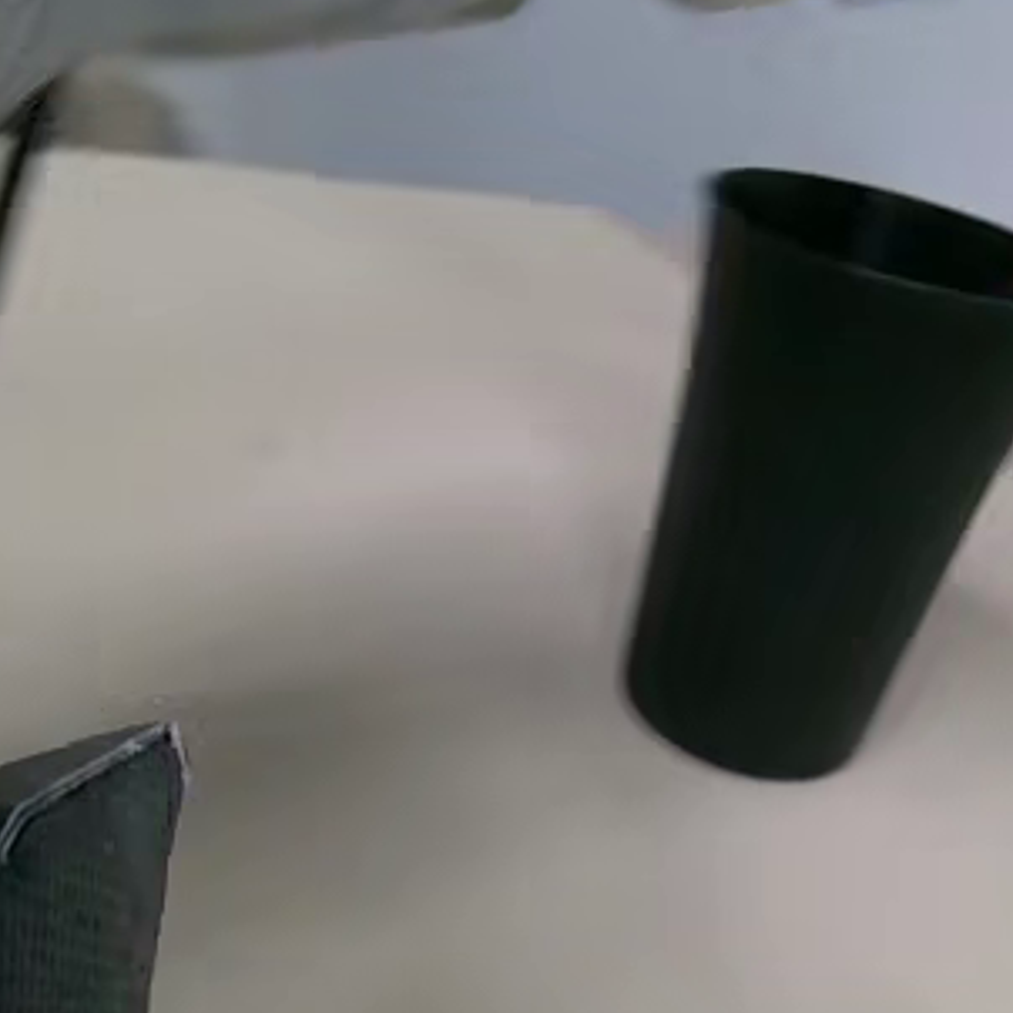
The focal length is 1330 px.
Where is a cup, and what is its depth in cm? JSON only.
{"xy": [830, 488], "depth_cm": 25.2}
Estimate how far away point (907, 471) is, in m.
0.248
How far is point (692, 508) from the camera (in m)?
0.270
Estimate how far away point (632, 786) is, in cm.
27.8
